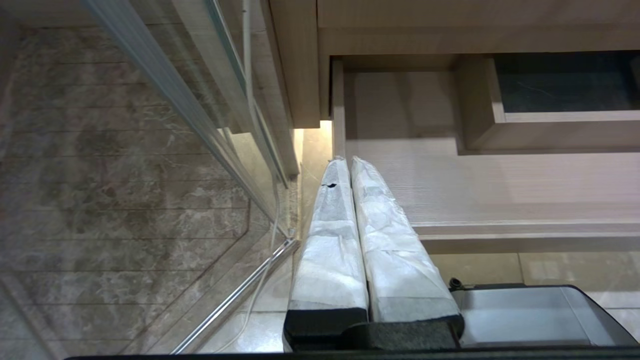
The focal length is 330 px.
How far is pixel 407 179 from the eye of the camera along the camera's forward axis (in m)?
0.634

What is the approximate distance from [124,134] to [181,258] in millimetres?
423

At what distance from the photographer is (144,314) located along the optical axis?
2.569ft

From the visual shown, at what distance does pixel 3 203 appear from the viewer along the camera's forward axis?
0.891m

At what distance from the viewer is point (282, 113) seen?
565 millimetres

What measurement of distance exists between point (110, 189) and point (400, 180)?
2.580 feet

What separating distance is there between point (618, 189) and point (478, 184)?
27.4cm

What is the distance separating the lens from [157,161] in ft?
2.995

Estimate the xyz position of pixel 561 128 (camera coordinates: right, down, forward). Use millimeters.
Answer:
(426, -103, 562)

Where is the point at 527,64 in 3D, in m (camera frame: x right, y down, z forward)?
(0.482, -0.286, 0.743)

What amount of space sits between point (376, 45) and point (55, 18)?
1.161 meters

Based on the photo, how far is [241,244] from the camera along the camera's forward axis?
32.97 inches

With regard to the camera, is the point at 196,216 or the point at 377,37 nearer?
the point at 377,37

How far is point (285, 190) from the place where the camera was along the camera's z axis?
0.852 m

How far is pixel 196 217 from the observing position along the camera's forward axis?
2.817 ft

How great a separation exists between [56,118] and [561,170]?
1338 mm

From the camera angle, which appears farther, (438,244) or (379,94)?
(379,94)

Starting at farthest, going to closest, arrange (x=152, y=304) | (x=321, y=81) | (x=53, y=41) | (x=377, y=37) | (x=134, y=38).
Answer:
(x=53, y=41), (x=152, y=304), (x=321, y=81), (x=377, y=37), (x=134, y=38)

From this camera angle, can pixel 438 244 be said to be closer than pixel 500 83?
Yes

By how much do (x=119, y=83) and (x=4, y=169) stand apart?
401 millimetres

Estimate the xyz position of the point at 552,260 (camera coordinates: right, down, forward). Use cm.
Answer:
(60.4, 19.1, 83.0)

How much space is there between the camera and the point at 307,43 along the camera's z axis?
1.542 ft

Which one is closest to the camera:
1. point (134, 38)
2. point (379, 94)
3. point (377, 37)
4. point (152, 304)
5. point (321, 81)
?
point (134, 38)
